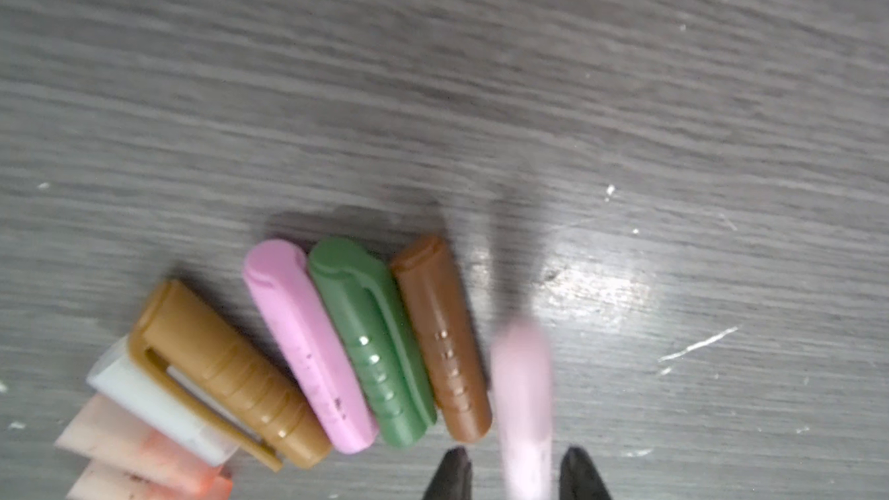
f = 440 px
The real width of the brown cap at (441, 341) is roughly 14 mm.
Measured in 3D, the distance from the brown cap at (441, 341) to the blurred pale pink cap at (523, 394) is 31 mm.
